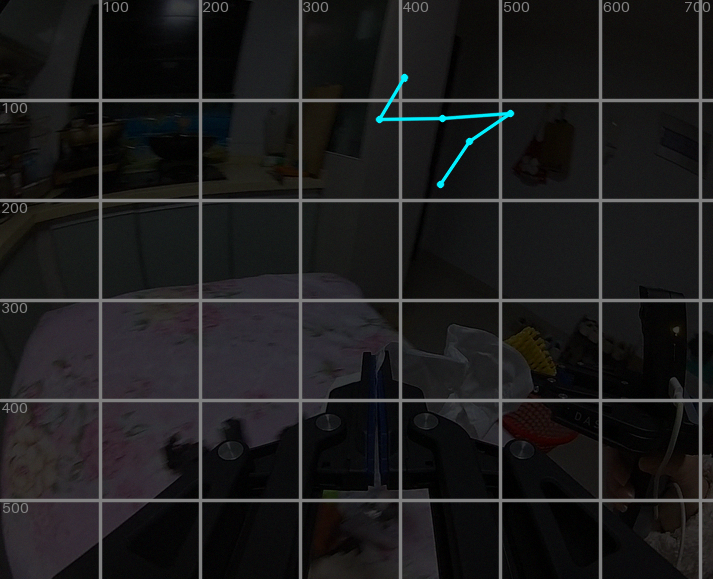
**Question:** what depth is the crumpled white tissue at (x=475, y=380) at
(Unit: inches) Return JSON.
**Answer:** {"result_in": 5.8}

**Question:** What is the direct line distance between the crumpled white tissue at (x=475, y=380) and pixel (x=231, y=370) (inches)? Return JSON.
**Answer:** {"result_in": 13.4}

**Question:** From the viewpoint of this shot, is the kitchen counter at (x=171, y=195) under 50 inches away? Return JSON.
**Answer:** {"result": true}

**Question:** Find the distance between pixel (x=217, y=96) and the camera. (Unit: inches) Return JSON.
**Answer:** {"result_in": 48.1}

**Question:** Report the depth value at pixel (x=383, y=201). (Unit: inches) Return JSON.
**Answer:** {"result_in": 43.7}

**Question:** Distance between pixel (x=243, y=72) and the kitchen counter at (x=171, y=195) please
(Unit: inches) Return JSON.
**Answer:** {"result_in": 33.7}

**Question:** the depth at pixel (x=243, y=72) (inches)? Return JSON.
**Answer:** {"result_in": 48.1}

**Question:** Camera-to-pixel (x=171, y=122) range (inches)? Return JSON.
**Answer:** {"result_in": 45.4}

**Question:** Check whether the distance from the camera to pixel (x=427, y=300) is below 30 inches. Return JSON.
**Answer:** {"result": false}

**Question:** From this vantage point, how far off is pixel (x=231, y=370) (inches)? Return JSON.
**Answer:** {"result_in": 15.2}

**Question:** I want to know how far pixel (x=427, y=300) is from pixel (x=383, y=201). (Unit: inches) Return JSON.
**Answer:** {"result_in": 44.4}

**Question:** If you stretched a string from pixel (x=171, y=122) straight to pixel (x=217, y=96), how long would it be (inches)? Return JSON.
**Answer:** {"result_in": 10.7}

